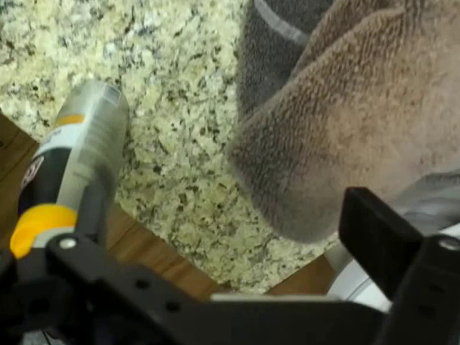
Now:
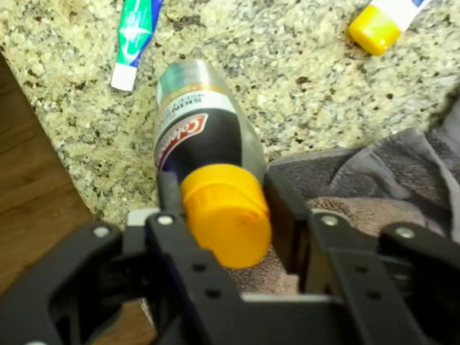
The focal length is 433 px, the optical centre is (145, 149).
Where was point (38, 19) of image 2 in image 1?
out of view
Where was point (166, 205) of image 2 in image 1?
on the gripper
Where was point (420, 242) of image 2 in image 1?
on the gripper
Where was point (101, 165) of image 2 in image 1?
[39, 88]
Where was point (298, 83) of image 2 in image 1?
out of view
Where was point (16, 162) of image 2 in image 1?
hidden
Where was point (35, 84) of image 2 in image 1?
out of view
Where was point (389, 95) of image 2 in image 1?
out of view
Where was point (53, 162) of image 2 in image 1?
hidden
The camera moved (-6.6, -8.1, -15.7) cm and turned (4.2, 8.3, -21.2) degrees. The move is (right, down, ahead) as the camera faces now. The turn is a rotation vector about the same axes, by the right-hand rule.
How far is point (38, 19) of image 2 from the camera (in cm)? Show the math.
In image 1: out of view, so can't triangulate
Estimated depth: about 44.3 cm
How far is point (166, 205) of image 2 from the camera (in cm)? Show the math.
In image 1: it moves with the camera, so can't triangulate
Estimated depth: about 13.9 cm
